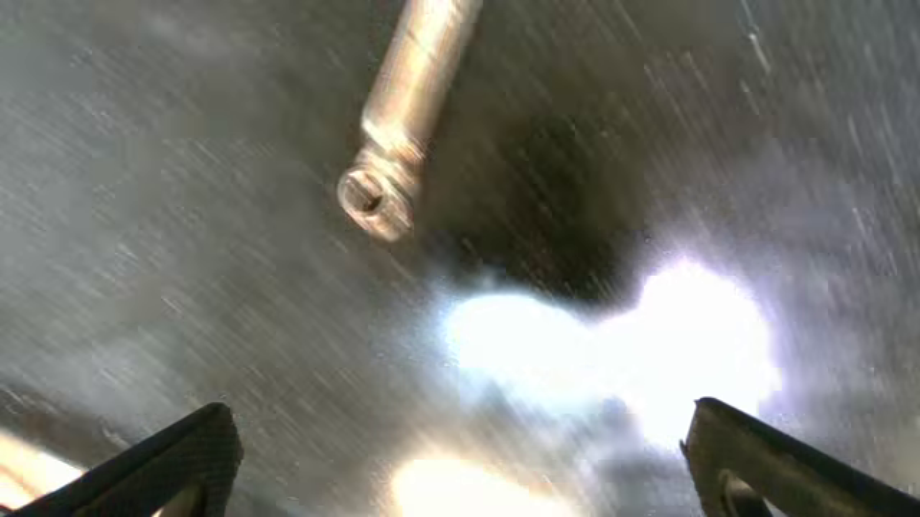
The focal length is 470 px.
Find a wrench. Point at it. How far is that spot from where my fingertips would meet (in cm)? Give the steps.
Where the fingertips would meet: pixel (451, 432), depth ≈ 9.6 cm
Wrench: pixel (378, 185), depth ≈ 17.3 cm
Forward = object depth - fingertip depth = 17.3 - 9.6 = 7.7 cm
Right of the fingertips ≈ -2.7 cm
Down from the fingertips ≈ -6.3 cm
Straight-line distance = √(forward² + right² + down²) = √(7.7² + (-2.7)² + (-6.3)²) = 10.3 cm
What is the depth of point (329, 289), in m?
0.19
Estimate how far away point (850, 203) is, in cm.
14.4
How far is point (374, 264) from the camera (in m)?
0.18
